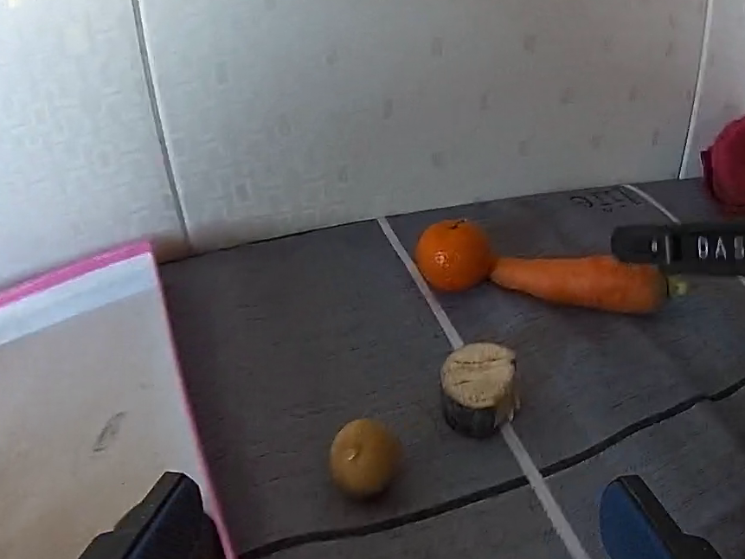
<question>Leave the rightmost of the two items and take the other. Which one gets taken, the carrot or the kiwi?</question>
<answer>the kiwi</answer>
<question>In an unmirrored copy of the camera image, which side of the carrot would the kiwi appear on: right or left?</question>
<answer>left</answer>
<question>Which side of the photo, bottom or top, should a crop start from so that the kiwi disappears before the carrot?</question>
<answer>bottom</answer>
<question>Suppose the image were accidentally flipped top-to-bottom. On which side of centre would the pink-rimmed box at x=101, y=381 then be, left or right?</question>
<answer>left</answer>
